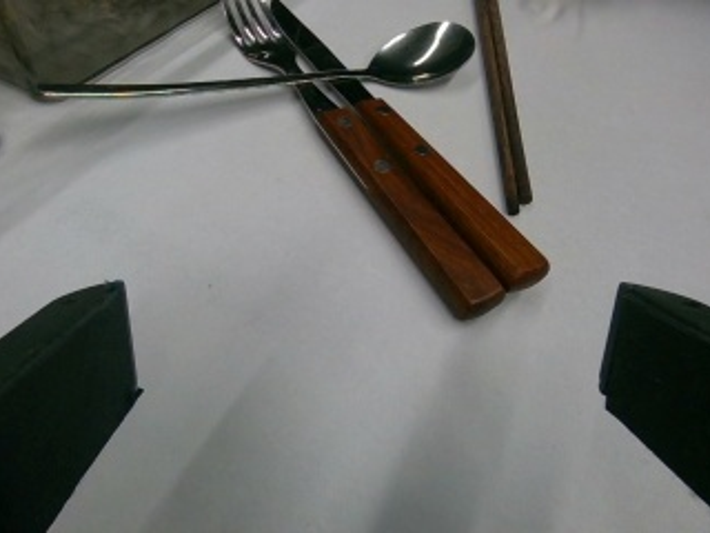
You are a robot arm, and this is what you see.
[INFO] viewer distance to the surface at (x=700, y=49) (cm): 28.5
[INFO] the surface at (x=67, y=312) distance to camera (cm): 7.0
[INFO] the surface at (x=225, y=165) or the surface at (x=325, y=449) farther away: surface at (x=225, y=165)
